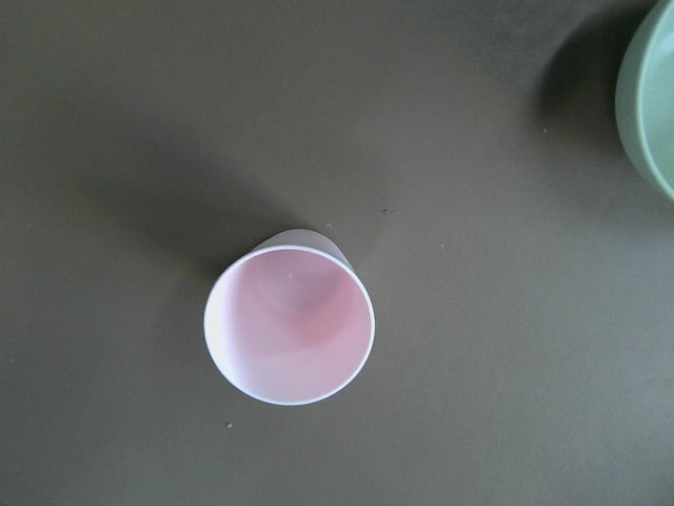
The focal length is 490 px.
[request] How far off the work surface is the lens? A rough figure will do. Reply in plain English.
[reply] The lens's height over the work surface is 29 cm.
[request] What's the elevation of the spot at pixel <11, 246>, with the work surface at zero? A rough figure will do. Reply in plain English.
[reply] Measured up from the work surface, the spot at pixel <11, 246> is at 0 cm.
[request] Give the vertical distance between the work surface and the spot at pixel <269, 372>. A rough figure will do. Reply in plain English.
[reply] Relative to the work surface, the height of the spot at pixel <269, 372> is 6 cm.
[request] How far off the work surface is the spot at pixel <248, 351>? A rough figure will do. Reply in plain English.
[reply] Measured up from the work surface, the spot at pixel <248, 351> is at 5 cm.
